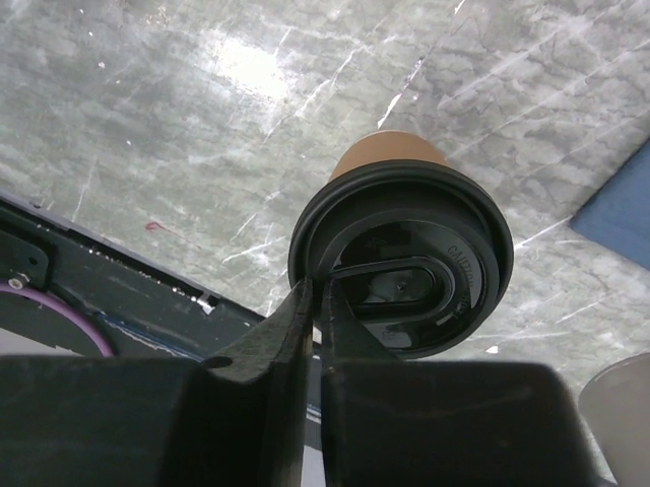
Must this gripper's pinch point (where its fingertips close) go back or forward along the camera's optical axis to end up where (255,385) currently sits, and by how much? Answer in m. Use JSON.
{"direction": "back", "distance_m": 0.102}

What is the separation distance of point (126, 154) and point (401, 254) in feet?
0.640

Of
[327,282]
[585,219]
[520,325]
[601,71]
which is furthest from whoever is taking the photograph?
[520,325]

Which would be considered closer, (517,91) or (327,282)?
(327,282)

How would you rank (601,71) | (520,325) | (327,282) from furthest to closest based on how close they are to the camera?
1. (520,325)
2. (601,71)
3. (327,282)

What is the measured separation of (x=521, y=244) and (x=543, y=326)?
0.078 metres

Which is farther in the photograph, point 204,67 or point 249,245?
point 249,245

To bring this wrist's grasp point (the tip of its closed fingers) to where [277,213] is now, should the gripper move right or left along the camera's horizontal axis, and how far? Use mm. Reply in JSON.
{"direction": "left", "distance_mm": 31}

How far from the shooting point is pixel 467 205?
14.5 cm

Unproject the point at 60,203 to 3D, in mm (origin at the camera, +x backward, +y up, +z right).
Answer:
(-274, 26, -188)

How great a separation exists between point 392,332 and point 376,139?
98 mm

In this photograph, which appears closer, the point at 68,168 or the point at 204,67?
the point at 204,67

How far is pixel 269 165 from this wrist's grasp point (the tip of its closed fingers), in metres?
0.120

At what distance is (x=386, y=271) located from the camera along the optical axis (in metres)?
0.149

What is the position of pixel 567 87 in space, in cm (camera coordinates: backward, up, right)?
(-20.7, 8.0, 12.3)

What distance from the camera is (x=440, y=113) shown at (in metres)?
0.219

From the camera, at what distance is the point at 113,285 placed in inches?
12.04

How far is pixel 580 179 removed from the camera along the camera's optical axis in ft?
0.760

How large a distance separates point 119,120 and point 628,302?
355mm

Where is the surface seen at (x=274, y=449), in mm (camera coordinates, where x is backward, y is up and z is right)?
(-64, -34, -9)

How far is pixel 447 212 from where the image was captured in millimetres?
138

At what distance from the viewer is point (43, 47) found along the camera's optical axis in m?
0.219

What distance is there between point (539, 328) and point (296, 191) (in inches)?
8.09

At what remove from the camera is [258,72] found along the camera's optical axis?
216 mm

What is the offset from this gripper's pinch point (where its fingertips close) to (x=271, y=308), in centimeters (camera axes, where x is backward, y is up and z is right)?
(-15.9, -3.4, -4.2)

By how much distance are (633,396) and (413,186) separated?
0.887 ft

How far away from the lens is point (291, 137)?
0.767 ft
